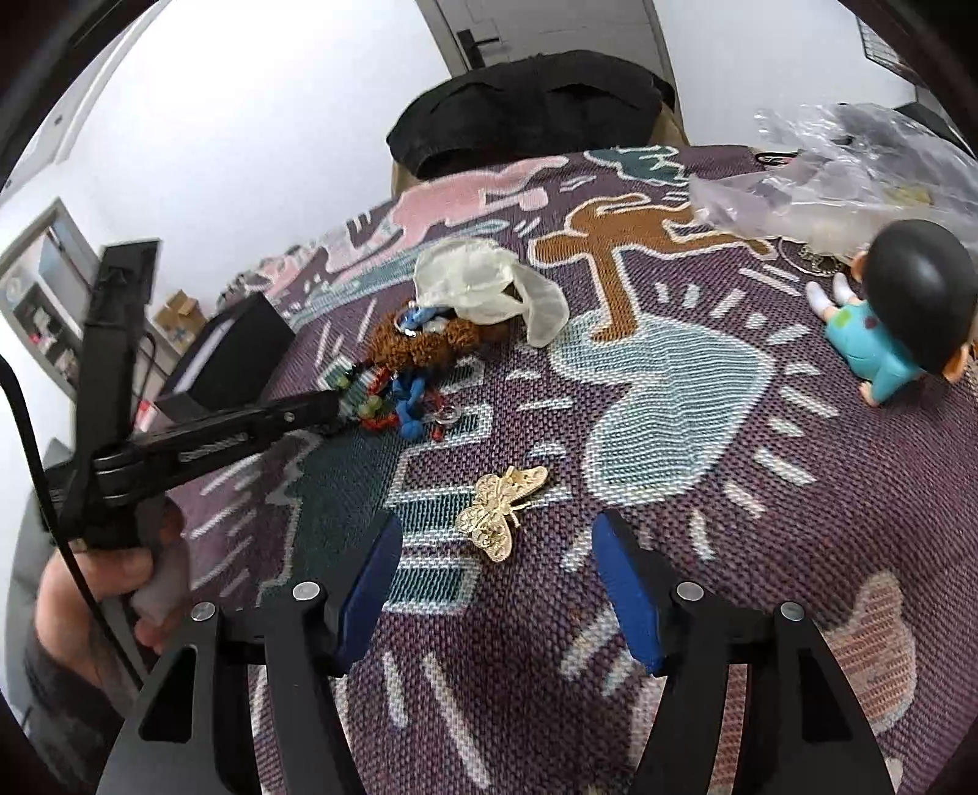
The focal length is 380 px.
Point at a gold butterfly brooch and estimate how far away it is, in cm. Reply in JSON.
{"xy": [483, 523], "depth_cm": 14.5}
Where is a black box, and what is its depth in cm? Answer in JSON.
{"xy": [229, 366], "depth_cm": 24.8}
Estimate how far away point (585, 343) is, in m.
0.19
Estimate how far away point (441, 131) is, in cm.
46.9
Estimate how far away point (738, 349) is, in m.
0.15
